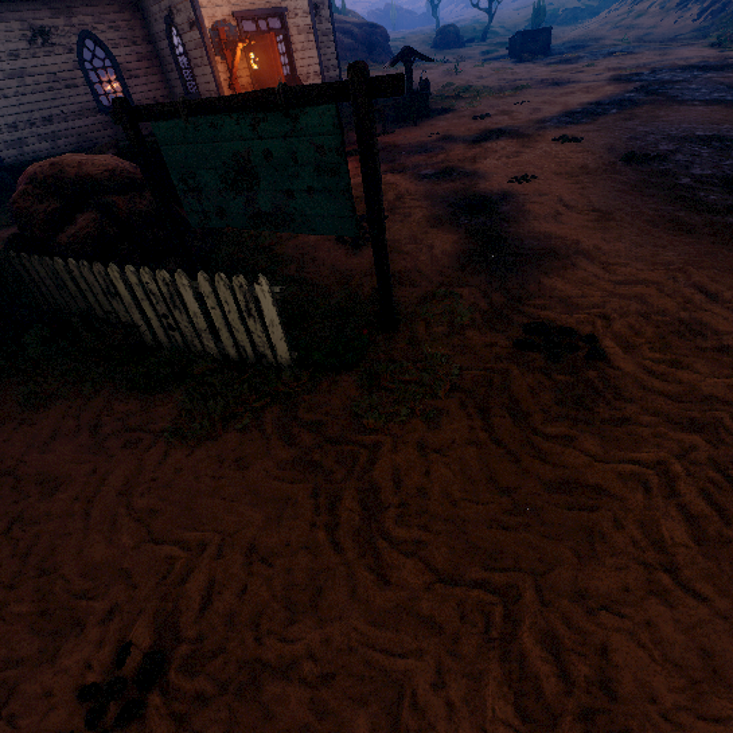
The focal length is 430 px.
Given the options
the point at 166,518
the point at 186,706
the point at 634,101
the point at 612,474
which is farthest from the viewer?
the point at 634,101

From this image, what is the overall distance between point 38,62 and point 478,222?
50.3 ft

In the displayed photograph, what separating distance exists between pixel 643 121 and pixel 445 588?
44.3 ft

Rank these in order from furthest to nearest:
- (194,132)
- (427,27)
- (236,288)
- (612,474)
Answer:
1. (427,27)
2. (194,132)
3. (236,288)
4. (612,474)

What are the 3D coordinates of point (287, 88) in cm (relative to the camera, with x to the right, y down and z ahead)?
(-67, -239, 376)

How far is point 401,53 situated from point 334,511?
18.1m

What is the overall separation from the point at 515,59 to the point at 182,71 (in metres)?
29.5

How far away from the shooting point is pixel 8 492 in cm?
358

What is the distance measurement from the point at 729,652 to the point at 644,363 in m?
2.32

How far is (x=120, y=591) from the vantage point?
2.73 m

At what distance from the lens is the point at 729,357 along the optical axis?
11.8ft

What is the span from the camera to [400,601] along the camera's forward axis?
239 cm

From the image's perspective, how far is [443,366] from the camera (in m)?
3.89

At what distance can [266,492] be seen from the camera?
10.4 feet

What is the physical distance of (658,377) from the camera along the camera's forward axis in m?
3.54

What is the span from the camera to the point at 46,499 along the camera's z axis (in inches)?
137

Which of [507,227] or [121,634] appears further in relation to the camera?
[507,227]

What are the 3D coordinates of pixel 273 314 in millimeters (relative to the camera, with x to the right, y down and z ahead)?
(-845, -477, 3995)

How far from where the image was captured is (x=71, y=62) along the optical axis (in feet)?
46.5

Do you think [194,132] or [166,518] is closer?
[166,518]

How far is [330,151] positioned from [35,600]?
401 cm

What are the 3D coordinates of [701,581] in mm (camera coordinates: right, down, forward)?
(1784, 1146, 2213)

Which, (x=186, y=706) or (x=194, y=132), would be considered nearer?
(x=186, y=706)
